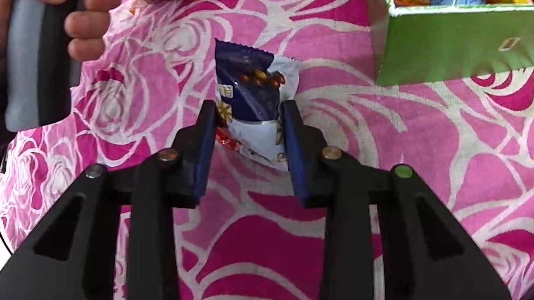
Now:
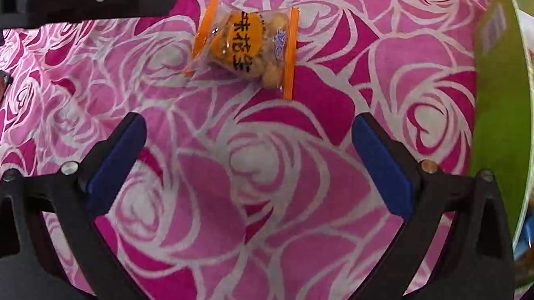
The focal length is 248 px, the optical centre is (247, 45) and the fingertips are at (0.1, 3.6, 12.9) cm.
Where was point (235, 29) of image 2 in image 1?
out of view
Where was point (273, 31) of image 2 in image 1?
out of view
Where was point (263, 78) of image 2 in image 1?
out of view
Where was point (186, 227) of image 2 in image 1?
[140, 105]
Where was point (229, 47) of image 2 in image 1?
out of view
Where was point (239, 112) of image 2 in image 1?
[168, 19]
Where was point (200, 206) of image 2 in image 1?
[148, 86]
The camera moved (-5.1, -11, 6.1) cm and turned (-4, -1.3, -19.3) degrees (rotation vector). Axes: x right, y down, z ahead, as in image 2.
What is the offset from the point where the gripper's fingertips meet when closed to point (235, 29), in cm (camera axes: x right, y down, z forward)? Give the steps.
In image 1: out of view, so can't triangulate
Estimated depth ≈ 16.6 cm
Right of the camera = (x − centre x) × depth ÷ focal length = (235 − 247) × 16.6 ÷ 248 = -0.8 cm
Down from the camera = (y − centre y) × depth ÷ focal length = (29 − 45) × 16.6 ÷ 248 = -1.1 cm
Offset = (right, down, depth) − fingertips = (-0.8, -1.1, 16.6) − (0.1, 3.6, 12.9) = (-0.9, -4.7, 3.7) cm
Would the fingertips close on that exact spot? no
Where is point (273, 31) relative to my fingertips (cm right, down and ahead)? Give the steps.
In image 1: out of view, so can't triangulate
Estimated depth ≈ 17.5 cm
Right of the camera = (x − centre x) × depth ÷ focal length = (273 − 247) × 17.5 ÷ 248 = 1.8 cm
Down from the camera = (y − centre y) × depth ÷ focal length = (31 − 45) × 17.5 ÷ 248 = -1.0 cm
Offset = (right, down, depth) − fingertips = (1.8, -1.0, 17.5) − (0.1, 3.6, 12.9) = (1.7, -4.6, 4.6) cm
Would the fingertips close on that exact spot? no
